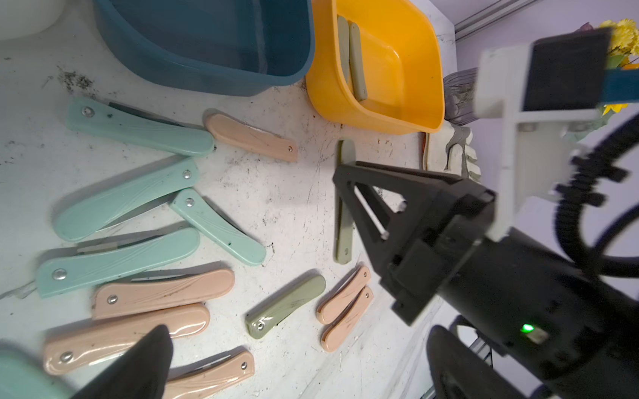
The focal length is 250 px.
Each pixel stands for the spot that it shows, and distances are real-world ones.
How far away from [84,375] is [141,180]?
126mm

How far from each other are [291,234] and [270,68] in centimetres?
16.5

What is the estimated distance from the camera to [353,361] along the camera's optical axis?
332 mm

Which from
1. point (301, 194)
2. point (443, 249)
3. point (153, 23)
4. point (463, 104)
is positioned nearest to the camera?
point (443, 249)

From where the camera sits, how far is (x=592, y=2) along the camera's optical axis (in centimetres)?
52.5

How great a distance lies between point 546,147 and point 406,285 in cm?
9.4

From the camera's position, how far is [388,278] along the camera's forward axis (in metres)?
0.16

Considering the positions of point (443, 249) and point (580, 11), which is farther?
point (580, 11)

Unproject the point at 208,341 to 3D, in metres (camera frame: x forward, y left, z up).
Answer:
(0.212, 0.096, -0.113)

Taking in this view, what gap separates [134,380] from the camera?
71 millimetres

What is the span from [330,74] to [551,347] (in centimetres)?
24.7

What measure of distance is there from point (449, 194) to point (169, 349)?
143 mm

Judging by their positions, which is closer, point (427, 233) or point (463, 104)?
point (427, 233)

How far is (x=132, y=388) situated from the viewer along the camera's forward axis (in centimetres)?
7.0

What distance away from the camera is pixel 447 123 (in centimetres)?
52.4

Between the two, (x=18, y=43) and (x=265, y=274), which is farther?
(x=265, y=274)

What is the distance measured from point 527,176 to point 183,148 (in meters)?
0.23

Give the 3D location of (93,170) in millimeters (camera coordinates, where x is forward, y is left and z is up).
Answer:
(167, 158, 19)

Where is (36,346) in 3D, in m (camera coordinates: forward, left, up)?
(0.144, 0.173, -0.084)

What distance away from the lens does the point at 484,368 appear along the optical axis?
7.5cm

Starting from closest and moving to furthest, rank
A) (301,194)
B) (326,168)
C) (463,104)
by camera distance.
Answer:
1. (301,194)
2. (326,168)
3. (463,104)

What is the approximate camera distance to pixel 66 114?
0.16 meters

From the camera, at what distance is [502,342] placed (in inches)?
5.43
